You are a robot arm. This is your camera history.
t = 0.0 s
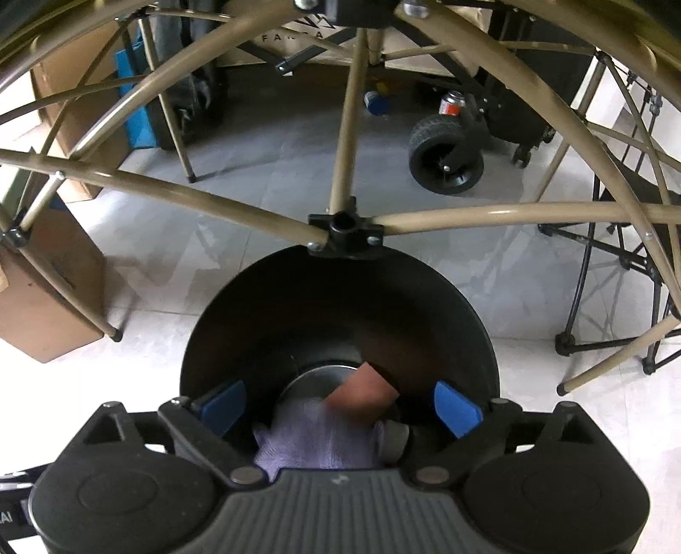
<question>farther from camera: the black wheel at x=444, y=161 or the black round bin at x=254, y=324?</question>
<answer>black wheel</answer>
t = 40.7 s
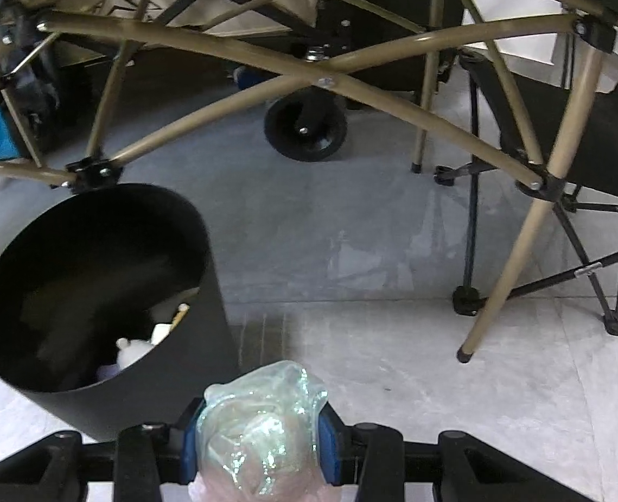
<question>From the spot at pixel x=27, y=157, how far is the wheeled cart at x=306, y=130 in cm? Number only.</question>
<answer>78.1</answer>
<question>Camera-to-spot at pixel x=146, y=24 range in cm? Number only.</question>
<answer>21.6</answer>
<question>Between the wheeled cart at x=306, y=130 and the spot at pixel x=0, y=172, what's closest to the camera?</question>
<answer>spot at pixel x=0, y=172</answer>
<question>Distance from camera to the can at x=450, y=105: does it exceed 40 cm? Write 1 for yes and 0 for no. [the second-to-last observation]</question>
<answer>1</answer>
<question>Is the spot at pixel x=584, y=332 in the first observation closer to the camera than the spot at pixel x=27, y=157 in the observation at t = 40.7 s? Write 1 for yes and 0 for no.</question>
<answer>1</answer>
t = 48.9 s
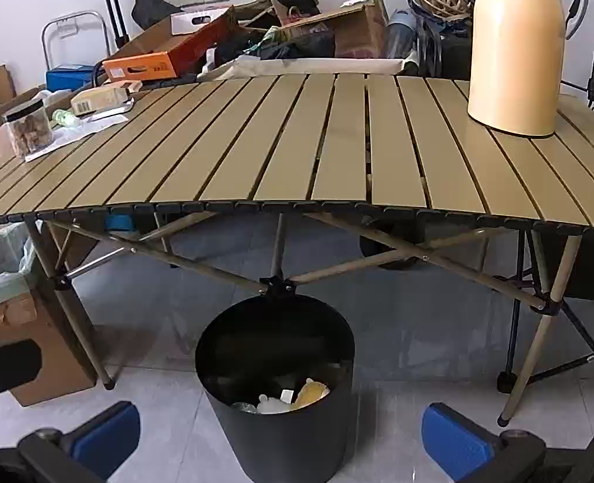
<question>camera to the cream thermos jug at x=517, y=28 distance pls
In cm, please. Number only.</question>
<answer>48.5</answer>
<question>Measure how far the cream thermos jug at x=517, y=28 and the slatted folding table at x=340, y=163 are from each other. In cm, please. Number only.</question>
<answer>32.3</answer>
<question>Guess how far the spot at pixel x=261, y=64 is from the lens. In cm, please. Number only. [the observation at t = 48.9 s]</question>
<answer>92.0</answer>
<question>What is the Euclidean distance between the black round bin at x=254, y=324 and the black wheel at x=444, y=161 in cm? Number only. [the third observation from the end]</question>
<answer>53.4</answer>
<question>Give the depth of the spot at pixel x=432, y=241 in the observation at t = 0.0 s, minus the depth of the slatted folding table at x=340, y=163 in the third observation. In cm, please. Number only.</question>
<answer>10.6</answer>
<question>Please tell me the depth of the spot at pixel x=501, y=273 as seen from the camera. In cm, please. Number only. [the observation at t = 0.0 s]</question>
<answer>58.1</answer>
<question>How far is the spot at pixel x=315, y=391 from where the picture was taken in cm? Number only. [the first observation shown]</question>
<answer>45.4</answer>
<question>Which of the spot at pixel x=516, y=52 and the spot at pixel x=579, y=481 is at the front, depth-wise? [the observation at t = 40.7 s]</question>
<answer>spot at pixel x=579, y=481</answer>
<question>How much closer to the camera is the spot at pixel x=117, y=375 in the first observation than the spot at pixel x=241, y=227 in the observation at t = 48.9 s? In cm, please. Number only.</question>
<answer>87.7</answer>
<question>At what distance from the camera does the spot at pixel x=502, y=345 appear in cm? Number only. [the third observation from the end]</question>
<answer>50.7</answer>
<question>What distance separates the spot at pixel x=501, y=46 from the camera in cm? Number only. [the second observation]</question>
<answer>120.9</answer>
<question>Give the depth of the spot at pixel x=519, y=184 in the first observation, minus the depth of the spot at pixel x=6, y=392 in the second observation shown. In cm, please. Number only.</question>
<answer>25.3</answer>
